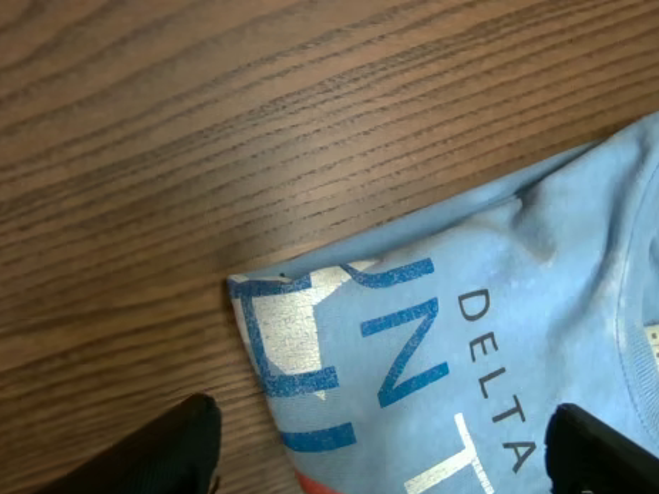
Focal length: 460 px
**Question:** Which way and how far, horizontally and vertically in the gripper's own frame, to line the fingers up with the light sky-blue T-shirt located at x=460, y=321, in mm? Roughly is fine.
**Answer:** In the gripper's own frame, pointing the fingers straight at the light sky-blue T-shirt located at x=460, y=321 calls for a shift of 33 mm right and 44 mm down.

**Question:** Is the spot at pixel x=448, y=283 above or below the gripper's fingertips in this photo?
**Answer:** The spot at pixel x=448, y=283 appears above the gripper's fingertips in the photo.

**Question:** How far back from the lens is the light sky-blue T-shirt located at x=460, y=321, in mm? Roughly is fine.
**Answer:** From the viewpoint of this photo, the light sky-blue T-shirt located at x=460, y=321 is 206 mm away.

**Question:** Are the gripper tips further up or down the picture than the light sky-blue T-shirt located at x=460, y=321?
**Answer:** The gripper tips are further down in the picture.

